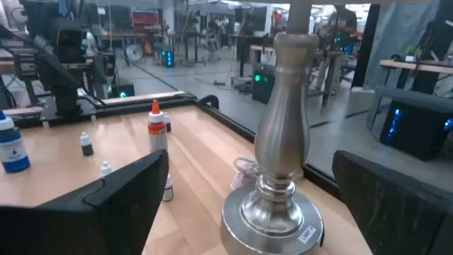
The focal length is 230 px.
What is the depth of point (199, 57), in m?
4.970
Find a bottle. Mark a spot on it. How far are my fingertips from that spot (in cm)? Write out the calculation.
Where the fingertips would meet: at (248, 165), depth ~ 10.9 cm
Bottle: at (85, 141), depth ~ 46.1 cm
Forward = object depth - fingertip depth = 46.1 - 10.9 = 35.2 cm
Right of the fingertips ~ -29.4 cm
Down from the fingertips ~ 1.1 cm
Straight-line distance = sqrt(forward**2 + right**2 + down**2) = sqrt(35.2**2 + (-29.4)**2 + 1.1**2) = 45.9 cm
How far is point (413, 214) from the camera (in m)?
0.064
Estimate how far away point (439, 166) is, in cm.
214.9
